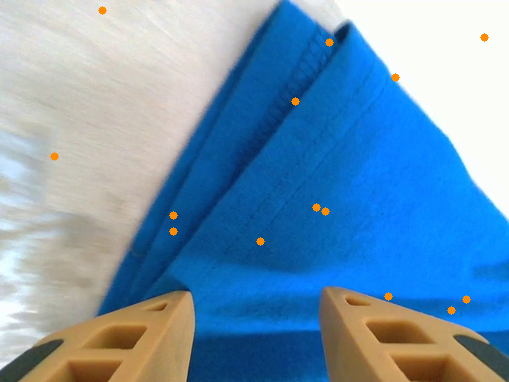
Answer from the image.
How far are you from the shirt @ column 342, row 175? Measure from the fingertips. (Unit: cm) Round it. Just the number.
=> 5
